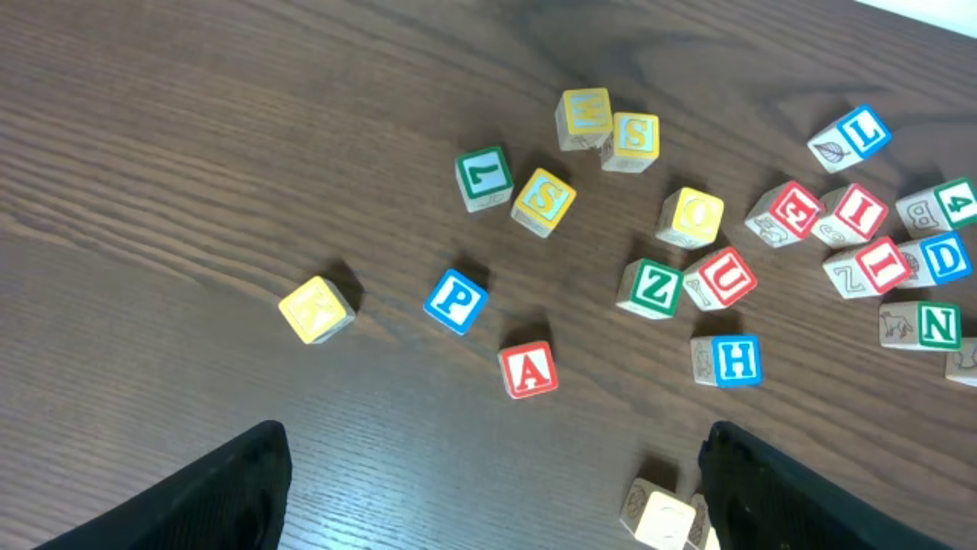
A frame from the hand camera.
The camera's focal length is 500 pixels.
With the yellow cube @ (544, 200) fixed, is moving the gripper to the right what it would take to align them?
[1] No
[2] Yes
[2]

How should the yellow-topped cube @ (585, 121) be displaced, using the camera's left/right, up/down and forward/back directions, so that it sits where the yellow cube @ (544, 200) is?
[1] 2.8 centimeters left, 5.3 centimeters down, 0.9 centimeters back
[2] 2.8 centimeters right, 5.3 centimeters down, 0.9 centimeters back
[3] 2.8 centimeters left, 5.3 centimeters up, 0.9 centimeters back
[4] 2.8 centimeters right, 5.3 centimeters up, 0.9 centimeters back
[1]

